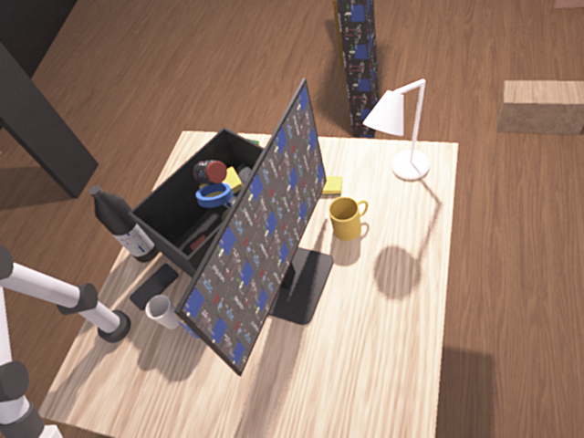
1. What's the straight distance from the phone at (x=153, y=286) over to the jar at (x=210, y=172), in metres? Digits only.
0.39
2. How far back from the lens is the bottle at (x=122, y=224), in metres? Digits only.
1.26
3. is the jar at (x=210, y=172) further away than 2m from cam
no
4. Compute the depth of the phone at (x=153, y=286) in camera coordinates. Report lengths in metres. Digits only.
1.35
